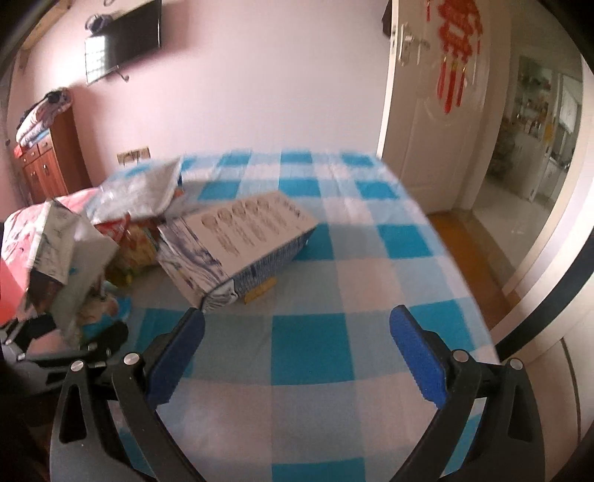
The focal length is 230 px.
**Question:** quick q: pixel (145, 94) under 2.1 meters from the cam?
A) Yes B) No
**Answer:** A

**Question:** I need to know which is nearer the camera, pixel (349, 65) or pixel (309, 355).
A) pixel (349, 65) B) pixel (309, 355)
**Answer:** B

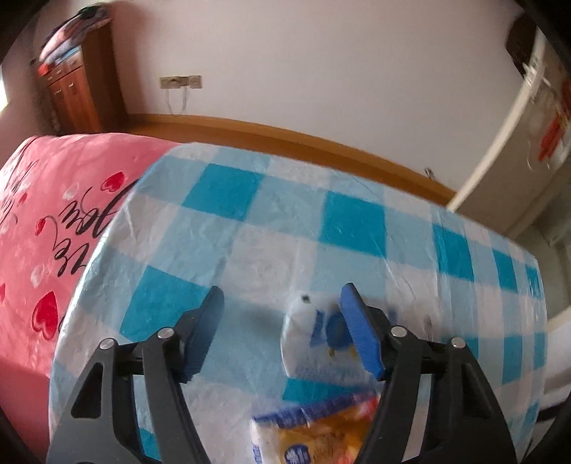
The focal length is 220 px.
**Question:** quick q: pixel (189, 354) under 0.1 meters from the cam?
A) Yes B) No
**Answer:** A

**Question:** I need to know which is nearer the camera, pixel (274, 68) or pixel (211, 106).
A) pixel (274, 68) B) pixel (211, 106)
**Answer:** A

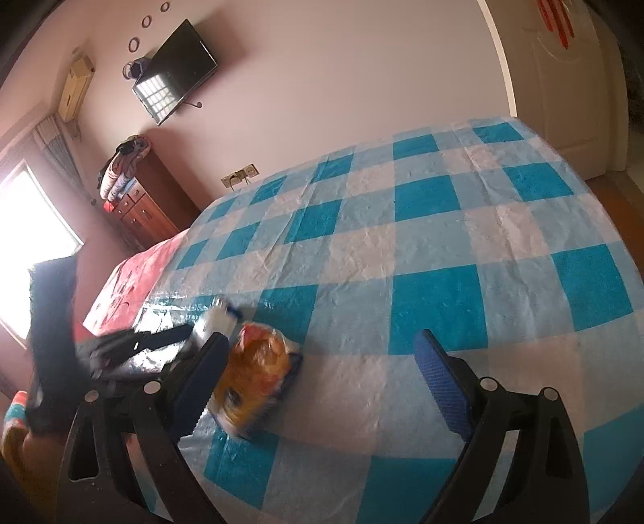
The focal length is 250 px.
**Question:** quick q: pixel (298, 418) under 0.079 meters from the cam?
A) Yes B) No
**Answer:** B

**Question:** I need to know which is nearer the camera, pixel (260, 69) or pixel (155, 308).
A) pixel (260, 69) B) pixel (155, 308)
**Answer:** B

